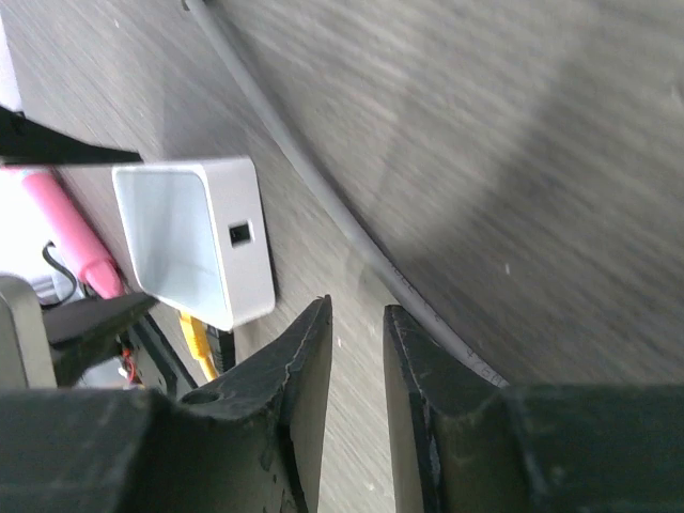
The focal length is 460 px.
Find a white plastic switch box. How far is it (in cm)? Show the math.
Location: (188, 202)
Edges: (182, 162), (208, 323)
Apparent size = √((208 - 182)² + (323 - 162)²) = 163 px
Real size ≈ 6.9 cm
Depth = focal length × real size / apparent size = 460 × 6.9 / 163 = 19.5 cm
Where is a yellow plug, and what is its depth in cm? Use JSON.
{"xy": [198, 339], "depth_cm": 24.2}
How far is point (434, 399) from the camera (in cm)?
7.2
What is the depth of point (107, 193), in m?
0.351
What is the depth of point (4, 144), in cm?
15.3
